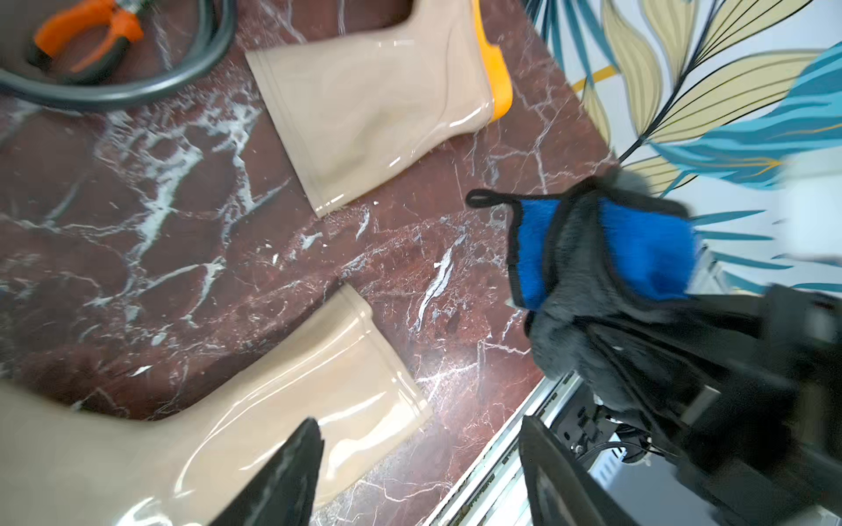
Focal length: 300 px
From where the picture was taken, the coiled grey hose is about 30.0 cm away.
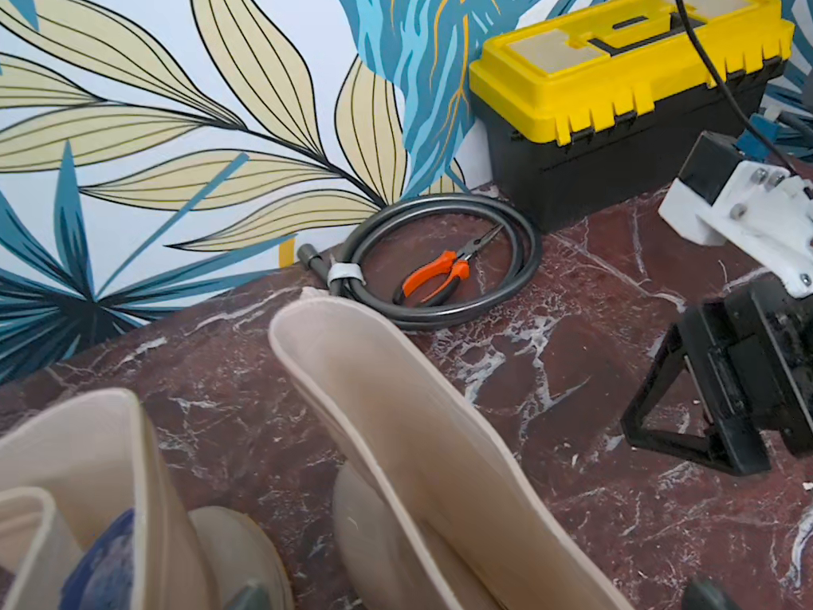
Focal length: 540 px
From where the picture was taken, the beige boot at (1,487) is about 18.2 cm away.
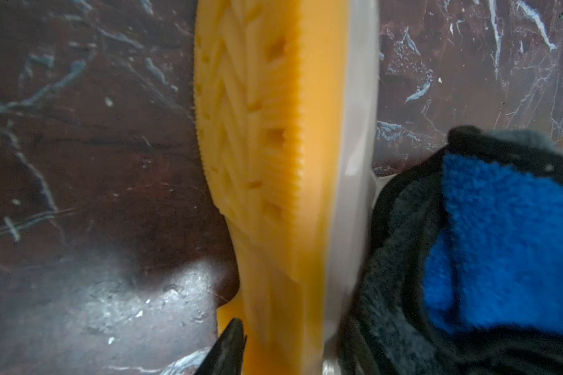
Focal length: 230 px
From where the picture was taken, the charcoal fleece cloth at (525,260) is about 6.1 cm away.
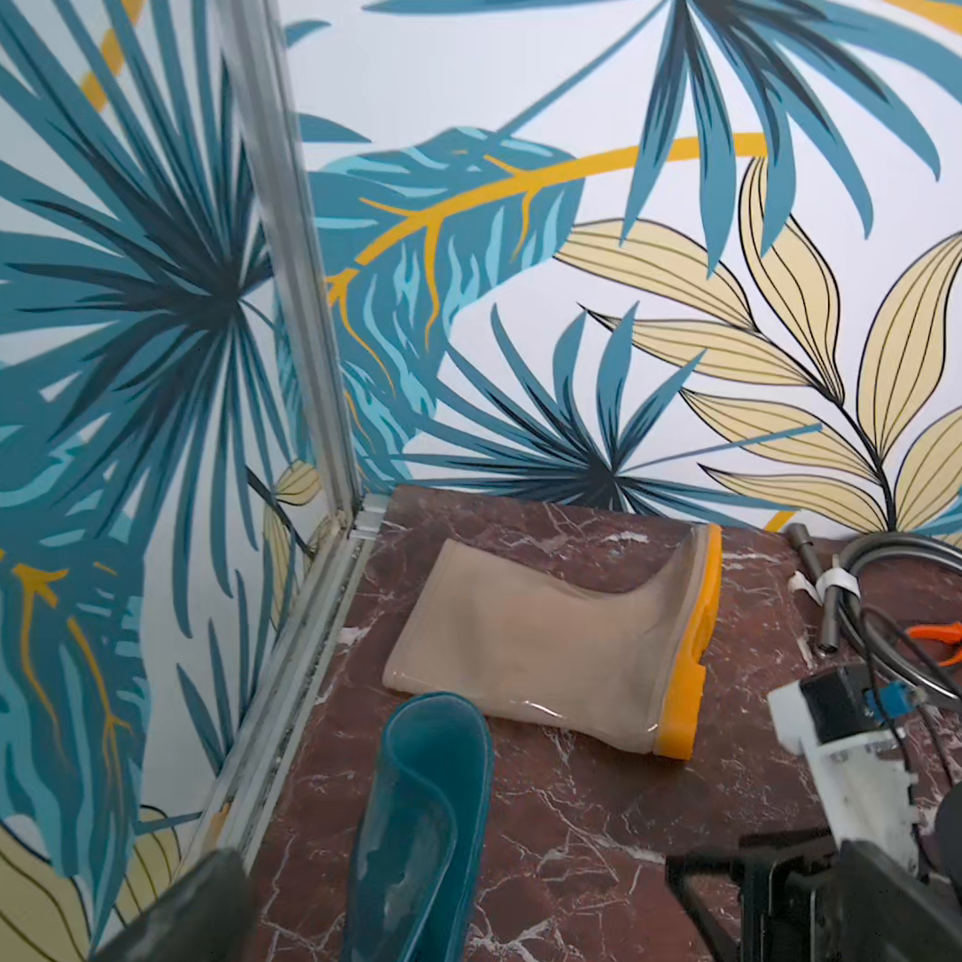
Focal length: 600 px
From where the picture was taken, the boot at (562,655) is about 53.8 cm away.
